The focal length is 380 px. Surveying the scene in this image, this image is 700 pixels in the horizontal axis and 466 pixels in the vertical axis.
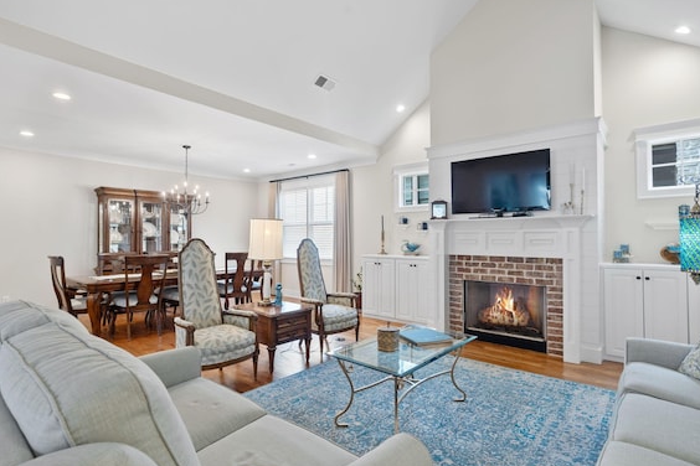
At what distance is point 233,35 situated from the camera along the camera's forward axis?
3580mm

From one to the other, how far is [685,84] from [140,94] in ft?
17.7

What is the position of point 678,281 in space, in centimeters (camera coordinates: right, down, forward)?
(299, 45, 358)

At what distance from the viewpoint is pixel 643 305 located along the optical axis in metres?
3.74

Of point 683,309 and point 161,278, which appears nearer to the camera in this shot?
point 683,309

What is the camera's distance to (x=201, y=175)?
7.49m

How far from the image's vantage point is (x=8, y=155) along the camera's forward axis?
204 inches

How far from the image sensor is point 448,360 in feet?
12.4

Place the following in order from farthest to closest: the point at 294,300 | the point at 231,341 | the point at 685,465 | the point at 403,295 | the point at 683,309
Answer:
the point at 294,300 → the point at 403,295 → the point at 683,309 → the point at 231,341 → the point at 685,465

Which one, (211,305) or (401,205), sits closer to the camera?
(211,305)

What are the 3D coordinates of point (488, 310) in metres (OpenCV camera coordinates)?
(1.65, 0.93, 4.63)

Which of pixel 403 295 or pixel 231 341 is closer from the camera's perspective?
pixel 231 341

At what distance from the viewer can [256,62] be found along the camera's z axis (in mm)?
3955

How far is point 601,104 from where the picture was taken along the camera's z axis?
4229 mm

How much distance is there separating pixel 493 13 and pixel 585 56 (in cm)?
120

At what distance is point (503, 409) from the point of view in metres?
2.75

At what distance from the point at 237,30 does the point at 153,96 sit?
107cm

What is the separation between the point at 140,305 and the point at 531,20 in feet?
18.1

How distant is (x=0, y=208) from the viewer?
511 centimetres

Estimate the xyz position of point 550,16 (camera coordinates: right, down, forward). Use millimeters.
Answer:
(2109, -2287, 4069)

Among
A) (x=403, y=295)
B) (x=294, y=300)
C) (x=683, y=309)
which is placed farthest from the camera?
(x=294, y=300)

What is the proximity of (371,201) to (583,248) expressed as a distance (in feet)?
10.8

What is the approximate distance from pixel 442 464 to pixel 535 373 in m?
1.81
